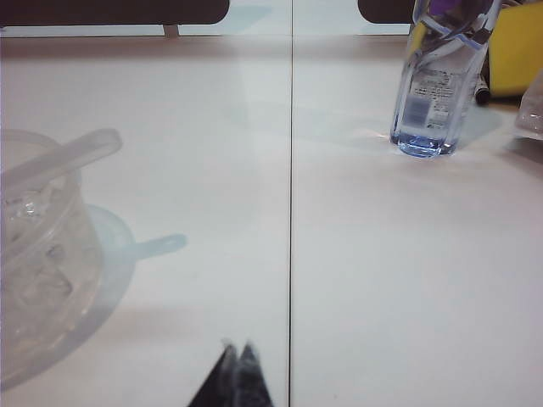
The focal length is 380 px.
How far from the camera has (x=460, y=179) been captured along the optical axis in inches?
13.08

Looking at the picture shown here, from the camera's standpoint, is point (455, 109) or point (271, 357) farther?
point (455, 109)

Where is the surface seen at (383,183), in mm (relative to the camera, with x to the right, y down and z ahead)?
(91, -16, 330)

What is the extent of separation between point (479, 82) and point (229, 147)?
0.31 metres

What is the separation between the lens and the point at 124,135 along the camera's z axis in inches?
15.79

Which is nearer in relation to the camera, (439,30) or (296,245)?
(296,245)

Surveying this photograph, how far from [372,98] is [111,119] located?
29.8 centimetres

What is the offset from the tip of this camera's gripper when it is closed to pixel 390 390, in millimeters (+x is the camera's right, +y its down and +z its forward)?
(67, 59, 102)

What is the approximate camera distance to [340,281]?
0.25 m

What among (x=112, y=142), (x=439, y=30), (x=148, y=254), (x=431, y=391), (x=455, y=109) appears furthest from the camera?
(x=112, y=142)

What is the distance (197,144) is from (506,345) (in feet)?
0.98

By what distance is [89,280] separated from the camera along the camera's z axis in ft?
0.79

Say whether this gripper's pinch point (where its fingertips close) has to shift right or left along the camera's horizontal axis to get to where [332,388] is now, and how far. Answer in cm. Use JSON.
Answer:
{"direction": "right", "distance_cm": 3.8}

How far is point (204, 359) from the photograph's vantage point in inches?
8.34

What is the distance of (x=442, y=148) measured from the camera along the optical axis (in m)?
0.36

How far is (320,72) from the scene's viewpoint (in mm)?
519

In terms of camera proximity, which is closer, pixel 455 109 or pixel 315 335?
pixel 315 335

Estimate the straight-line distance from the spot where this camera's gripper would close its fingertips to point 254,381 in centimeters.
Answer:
1.5

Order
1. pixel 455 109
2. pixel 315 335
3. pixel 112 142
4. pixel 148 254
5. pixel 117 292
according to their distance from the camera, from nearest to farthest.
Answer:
pixel 315 335, pixel 117 292, pixel 148 254, pixel 455 109, pixel 112 142

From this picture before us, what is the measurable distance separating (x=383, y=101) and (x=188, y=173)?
0.808 feet

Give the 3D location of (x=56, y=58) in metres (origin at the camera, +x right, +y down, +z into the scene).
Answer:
(-0.329, -0.216, 0.579)

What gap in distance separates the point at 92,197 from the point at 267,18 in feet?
1.76

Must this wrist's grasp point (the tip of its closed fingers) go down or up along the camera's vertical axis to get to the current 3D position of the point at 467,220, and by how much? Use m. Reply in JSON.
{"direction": "up", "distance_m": 0.024}

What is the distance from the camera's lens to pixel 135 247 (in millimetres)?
278

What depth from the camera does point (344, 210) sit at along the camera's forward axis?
304 millimetres

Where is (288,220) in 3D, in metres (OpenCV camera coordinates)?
(0.010, 0.014, 0.296)

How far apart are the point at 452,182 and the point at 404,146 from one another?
0.06m
